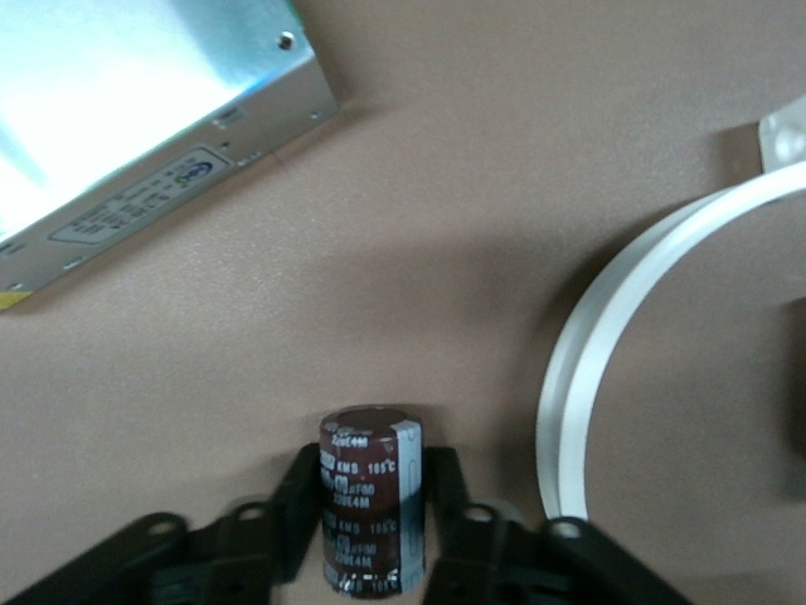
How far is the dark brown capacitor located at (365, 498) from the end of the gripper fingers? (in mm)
35 millimeters
